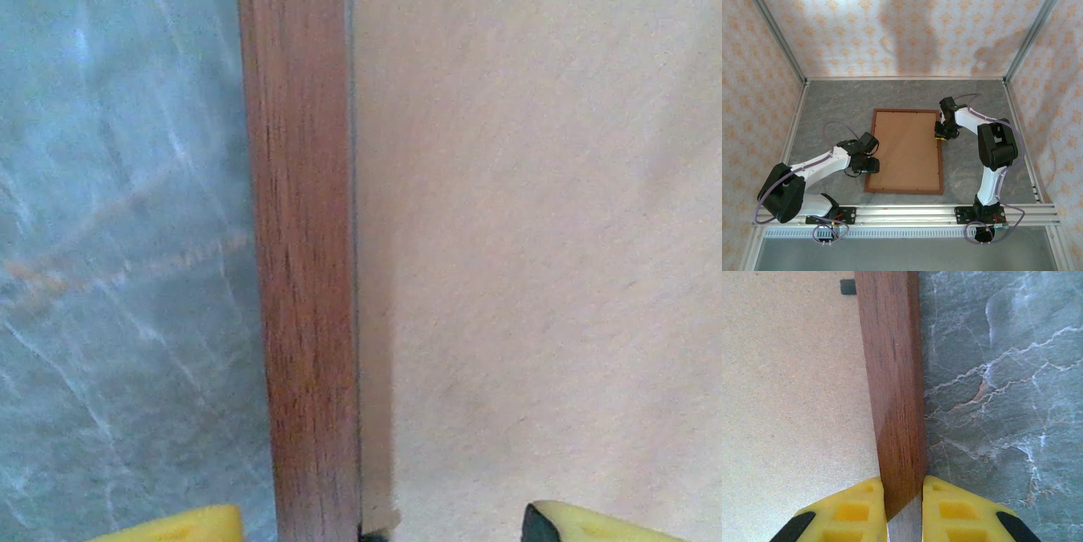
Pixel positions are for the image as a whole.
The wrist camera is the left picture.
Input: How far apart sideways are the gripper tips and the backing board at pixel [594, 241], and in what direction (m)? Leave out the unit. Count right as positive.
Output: 0.041
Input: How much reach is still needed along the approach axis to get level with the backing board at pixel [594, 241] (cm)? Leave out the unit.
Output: 3.6
